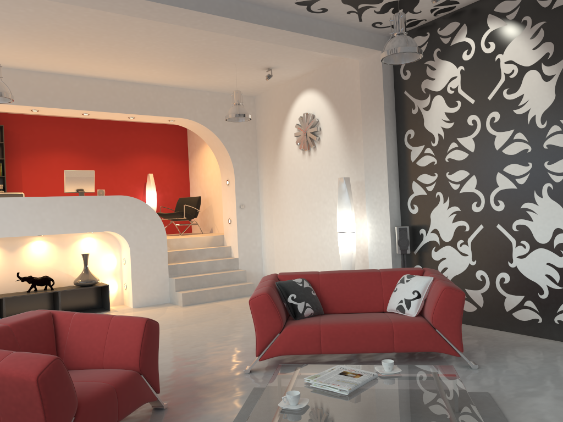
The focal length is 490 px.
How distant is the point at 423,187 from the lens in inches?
231

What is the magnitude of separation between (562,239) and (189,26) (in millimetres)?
4197

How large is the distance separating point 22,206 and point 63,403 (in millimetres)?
5016

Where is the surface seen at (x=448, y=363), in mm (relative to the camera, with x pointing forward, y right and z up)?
(4131, 1418, -1293)

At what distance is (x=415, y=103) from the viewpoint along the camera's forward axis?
591cm

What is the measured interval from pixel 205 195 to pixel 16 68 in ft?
15.5

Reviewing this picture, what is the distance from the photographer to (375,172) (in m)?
6.22

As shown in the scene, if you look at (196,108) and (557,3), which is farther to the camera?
(196,108)

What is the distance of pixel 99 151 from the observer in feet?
33.5

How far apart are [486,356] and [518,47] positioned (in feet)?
9.87

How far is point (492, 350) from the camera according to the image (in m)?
4.43

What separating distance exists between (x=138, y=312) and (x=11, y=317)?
13.1 ft

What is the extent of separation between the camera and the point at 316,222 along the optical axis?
24.8ft

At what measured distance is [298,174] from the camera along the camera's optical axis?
7.88 metres

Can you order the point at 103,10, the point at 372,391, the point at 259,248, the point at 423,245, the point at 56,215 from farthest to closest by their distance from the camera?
1. the point at 259,248
2. the point at 56,215
3. the point at 423,245
4. the point at 103,10
5. the point at 372,391

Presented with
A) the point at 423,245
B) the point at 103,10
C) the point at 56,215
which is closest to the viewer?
the point at 103,10

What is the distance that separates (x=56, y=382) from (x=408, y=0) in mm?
4748

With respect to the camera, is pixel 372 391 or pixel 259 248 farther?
pixel 259 248

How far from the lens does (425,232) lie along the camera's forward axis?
19.2ft

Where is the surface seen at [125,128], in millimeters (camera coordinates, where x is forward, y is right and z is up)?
(10523, -3376, 1786)

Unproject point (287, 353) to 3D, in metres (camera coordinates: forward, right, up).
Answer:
(4.06, 0.05, -1.19)

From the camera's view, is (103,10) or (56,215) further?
(56,215)

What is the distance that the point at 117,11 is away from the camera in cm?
456
